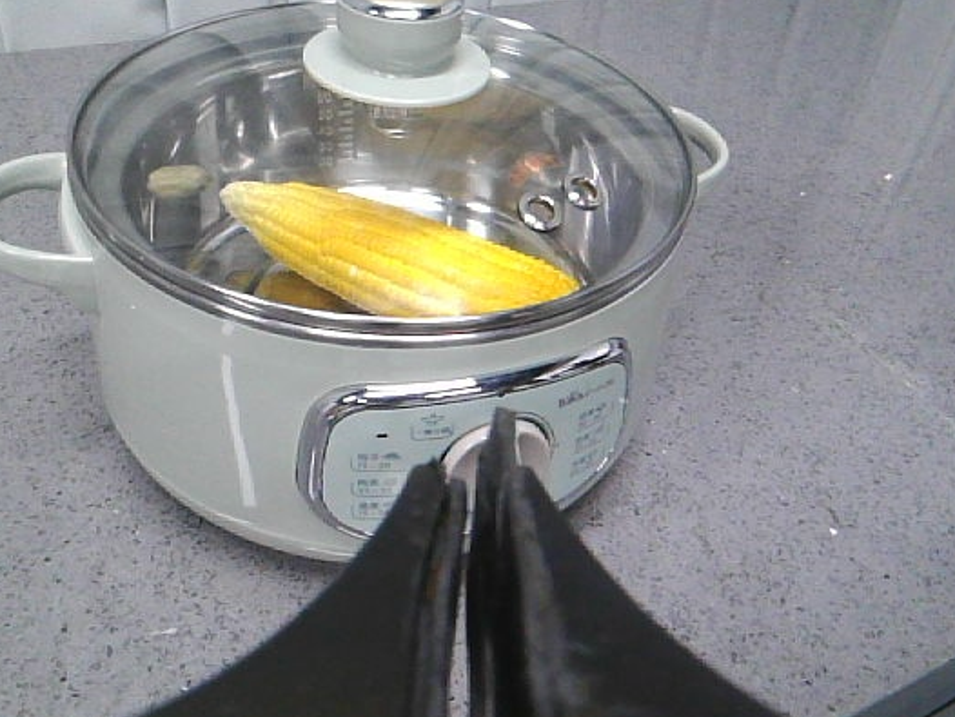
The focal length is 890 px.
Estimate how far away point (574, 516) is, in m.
0.38
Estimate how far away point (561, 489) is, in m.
0.32
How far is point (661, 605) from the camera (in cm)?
35.4
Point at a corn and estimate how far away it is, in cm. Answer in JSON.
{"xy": [394, 262], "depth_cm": 36.4}
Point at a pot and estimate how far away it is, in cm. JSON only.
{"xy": [285, 412], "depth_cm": 28.0}
